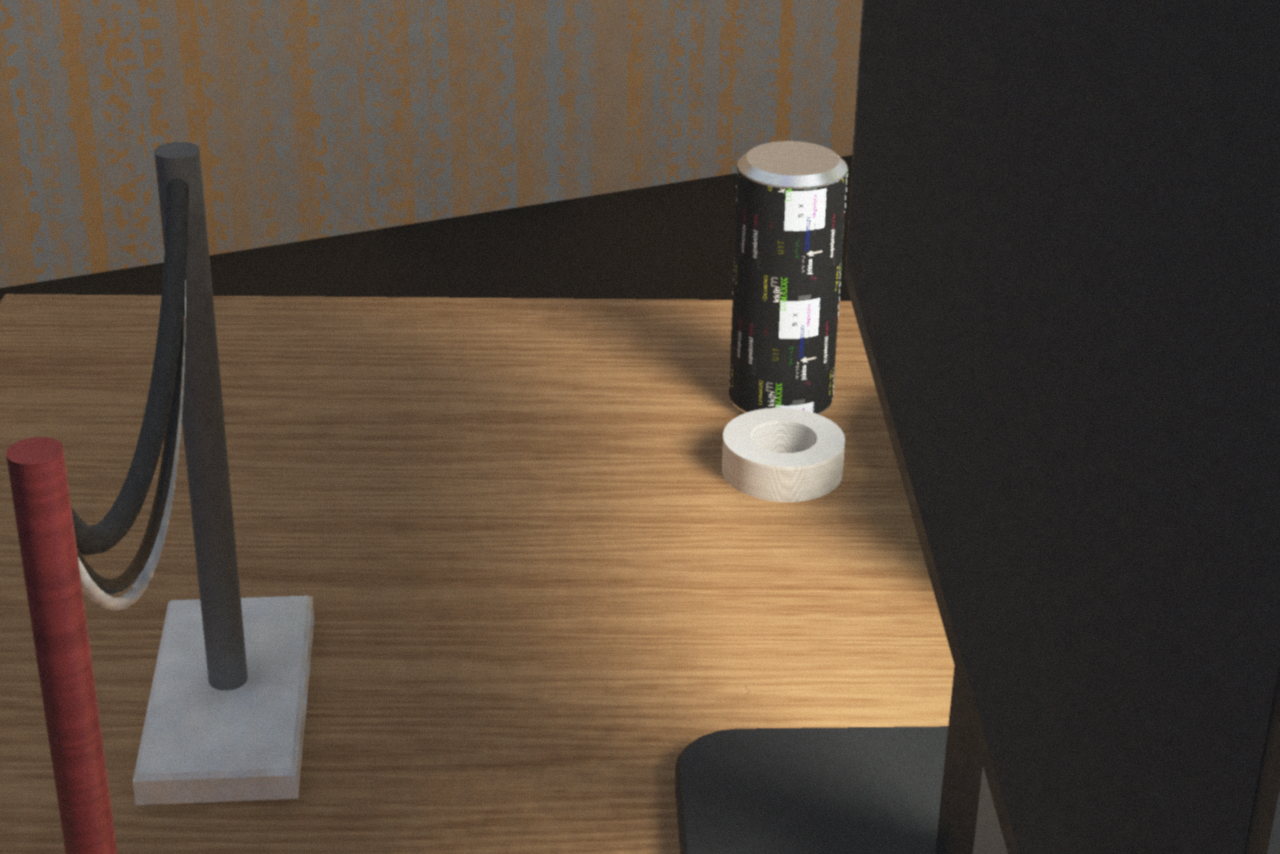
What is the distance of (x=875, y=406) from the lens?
1.094m

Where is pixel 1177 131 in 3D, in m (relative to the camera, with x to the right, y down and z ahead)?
(0.107, -0.059, 0.427)

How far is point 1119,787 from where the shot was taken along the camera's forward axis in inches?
18.68

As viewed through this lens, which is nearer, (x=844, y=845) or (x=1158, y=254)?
(x=1158, y=254)

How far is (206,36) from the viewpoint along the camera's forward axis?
10.348 feet

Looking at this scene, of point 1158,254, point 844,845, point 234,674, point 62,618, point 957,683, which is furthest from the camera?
point 234,674

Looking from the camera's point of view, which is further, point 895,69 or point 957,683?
point 895,69

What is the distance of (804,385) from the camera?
1062 mm

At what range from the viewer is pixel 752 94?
140.98 inches

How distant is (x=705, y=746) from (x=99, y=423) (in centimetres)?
40.1

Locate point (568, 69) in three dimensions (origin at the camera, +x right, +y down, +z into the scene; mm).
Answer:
(-114, -572, 3420)

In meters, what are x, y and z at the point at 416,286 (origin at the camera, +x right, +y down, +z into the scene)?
(-0.337, -0.212, 3.224)

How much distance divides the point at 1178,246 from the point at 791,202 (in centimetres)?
59.1

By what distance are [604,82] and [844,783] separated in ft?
8.996

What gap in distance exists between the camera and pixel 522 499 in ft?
3.305

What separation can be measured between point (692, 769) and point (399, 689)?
134 millimetres

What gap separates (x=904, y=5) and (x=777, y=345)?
1.015 ft

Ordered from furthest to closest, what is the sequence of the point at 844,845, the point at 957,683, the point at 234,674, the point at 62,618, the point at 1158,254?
1. the point at 234,674
2. the point at 844,845
3. the point at 957,683
4. the point at 62,618
5. the point at 1158,254

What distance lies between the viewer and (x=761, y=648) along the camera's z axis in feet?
2.961

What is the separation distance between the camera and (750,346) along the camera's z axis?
105.8 centimetres

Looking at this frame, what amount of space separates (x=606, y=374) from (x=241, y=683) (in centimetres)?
33.3

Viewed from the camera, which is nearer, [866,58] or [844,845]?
[844,845]

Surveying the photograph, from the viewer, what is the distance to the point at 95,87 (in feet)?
10.239
